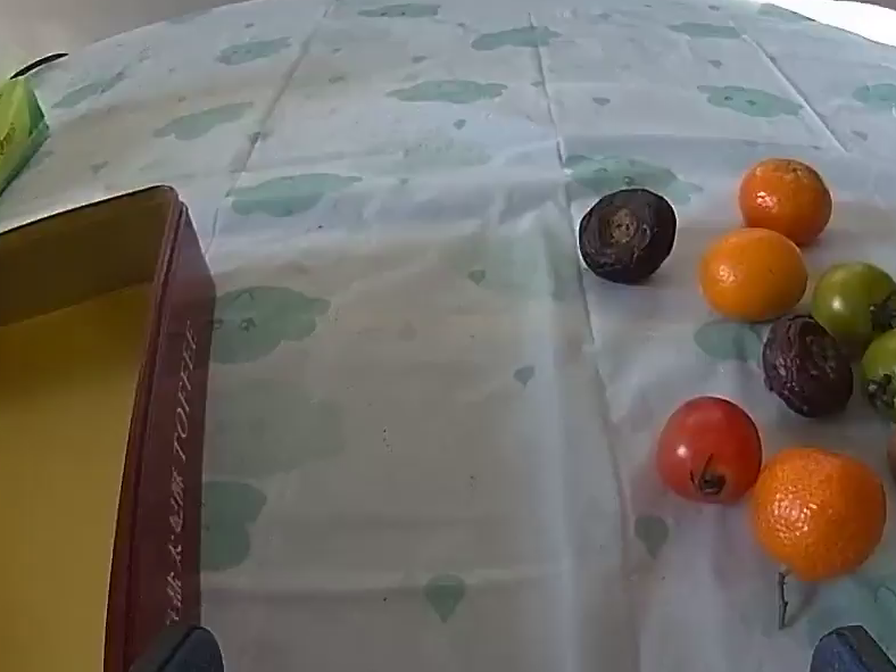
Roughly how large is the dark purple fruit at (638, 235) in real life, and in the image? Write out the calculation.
True size: about 3.6 cm
Endpoints: (579, 235), (674, 235)
Size in the image = 674 - 579 = 95 px
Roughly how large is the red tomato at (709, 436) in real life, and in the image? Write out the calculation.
True size: about 2.9 cm
Endpoints: (709, 397), (709, 503)
Size in the image = 503 - 397 = 106 px
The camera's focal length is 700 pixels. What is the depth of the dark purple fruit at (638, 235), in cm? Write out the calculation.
Depth = focal length * true size / size in the image = 700 * 3.6 / 95 = 26.5 cm
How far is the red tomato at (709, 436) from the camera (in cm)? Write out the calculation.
Depth = focal length * true size / size in the image = 700 * 2.9 / 106 = 19.2 cm
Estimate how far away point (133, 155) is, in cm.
38.2
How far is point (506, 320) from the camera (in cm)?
25.4
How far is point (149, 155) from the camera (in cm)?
37.8
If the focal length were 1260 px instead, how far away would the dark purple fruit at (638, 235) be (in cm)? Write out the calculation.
Depth = focal length * true size / size in the image = 1260 * 3.6 / 95 = 47.7 cm
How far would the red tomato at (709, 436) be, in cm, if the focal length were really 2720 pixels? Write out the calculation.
Depth = focal length * true size / size in the image = 2720 * 2.9 / 106 = 74.4 cm
